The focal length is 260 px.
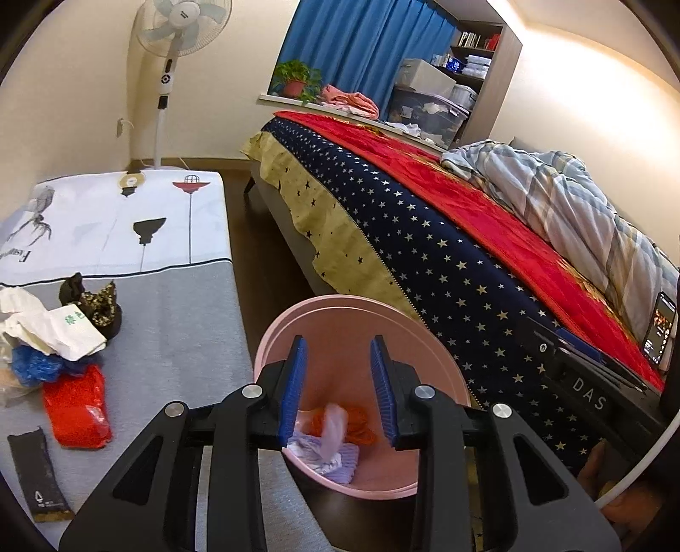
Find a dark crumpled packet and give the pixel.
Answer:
(96, 304)

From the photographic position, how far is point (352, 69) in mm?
1763

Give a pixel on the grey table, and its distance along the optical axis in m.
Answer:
(179, 340), 0.203 m

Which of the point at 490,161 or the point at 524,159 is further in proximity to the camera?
the point at 490,161

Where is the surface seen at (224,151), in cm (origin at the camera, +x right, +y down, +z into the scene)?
(-69.5, -75.6, 133.5)

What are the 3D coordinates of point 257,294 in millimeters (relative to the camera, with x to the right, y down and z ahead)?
(-263, 54, 806)

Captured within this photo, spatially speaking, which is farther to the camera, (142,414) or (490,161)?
(490,161)

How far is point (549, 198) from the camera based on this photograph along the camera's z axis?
516 millimetres

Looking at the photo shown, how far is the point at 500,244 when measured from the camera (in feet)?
0.99

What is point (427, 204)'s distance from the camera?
36.7cm

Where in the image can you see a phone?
(659, 331)

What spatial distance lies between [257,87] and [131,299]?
58.09 inches

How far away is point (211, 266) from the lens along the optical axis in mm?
285

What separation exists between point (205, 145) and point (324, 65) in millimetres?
1304

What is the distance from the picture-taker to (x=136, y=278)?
23.5cm

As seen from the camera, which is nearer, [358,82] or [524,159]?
[524,159]

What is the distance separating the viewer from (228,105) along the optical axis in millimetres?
1149

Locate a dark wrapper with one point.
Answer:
[38,480]

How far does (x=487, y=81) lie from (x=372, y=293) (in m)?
2.61

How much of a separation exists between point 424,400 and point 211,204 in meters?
0.43

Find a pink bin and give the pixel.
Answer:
(293, 314)

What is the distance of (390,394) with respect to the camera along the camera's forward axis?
80mm

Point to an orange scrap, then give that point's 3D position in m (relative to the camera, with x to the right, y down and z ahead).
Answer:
(361, 425), at (0.039, 0.262, 0.411)
